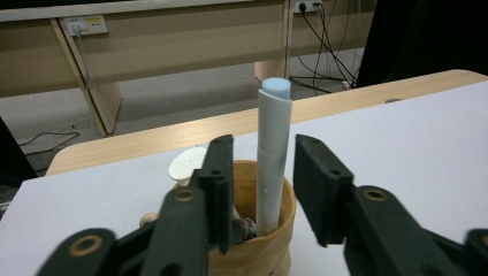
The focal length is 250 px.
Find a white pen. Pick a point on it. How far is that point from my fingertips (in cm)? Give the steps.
Where the fingertips would meet: pixel (264, 154), depth ≈ 11.4 cm
White pen: pixel (275, 101), depth ≈ 8.9 cm
Ahead = object depth - fingertip depth = 8.9 - 11.4 = -2.5 cm
Right of the fingertips ≈ 0.2 cm
Down from the fingertips ≈ -2.0 cm
Straight-line distance = √(ahead² + right² + down²) = √((-2.5)² + 0.2² + (-2.0)²) = 3.2 cm
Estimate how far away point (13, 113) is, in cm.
195.5
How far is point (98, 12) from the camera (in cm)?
122.0
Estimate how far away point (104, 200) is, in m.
0.26
